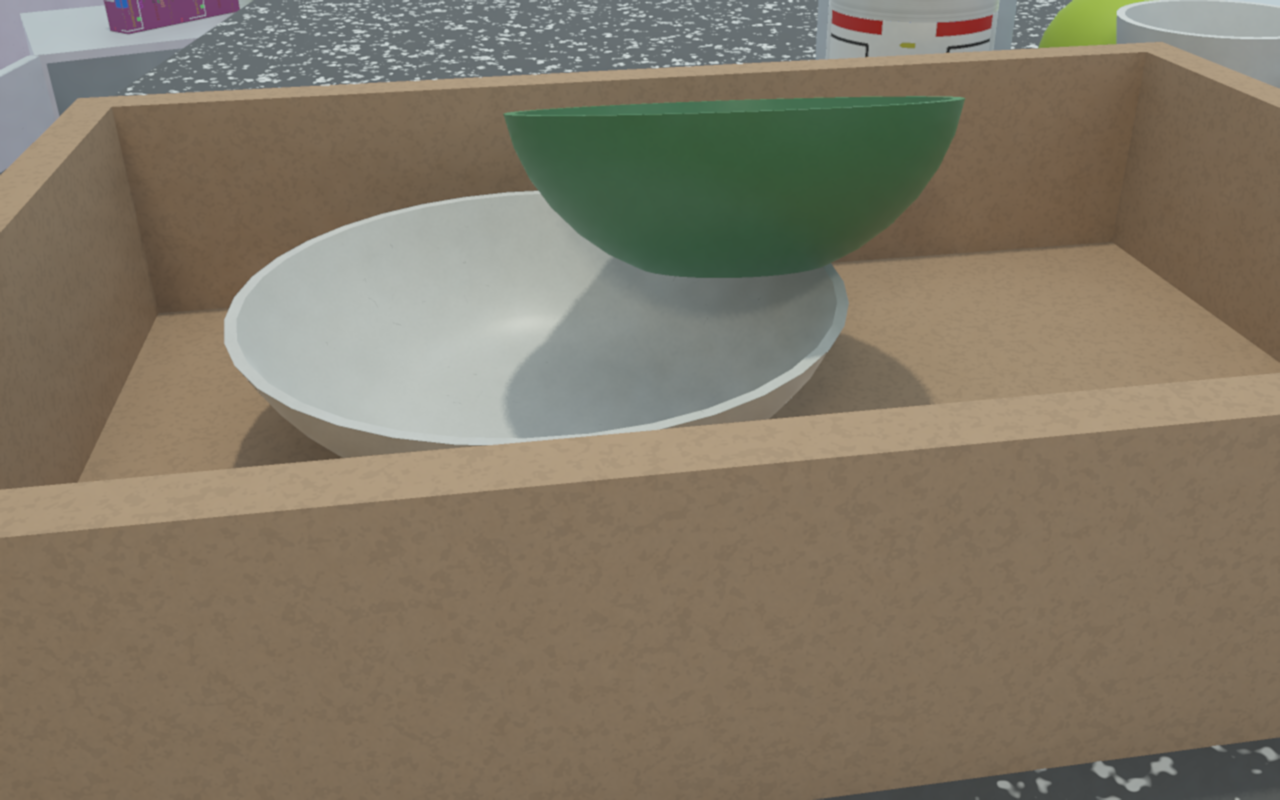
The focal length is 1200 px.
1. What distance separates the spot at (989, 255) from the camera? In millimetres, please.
about 450 millimeters
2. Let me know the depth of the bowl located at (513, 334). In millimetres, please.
about 380 millimeters
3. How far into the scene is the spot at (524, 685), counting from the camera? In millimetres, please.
about 199 millimeters
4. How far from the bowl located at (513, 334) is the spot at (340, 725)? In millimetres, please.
about 197 millimeters
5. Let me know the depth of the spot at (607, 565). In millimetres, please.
about 190 millimeters
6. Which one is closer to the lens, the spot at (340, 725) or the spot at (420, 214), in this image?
the spot at (340, 725)
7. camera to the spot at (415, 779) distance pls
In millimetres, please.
about 206 millimeters
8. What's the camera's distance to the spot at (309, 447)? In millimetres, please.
about 333 millimeters
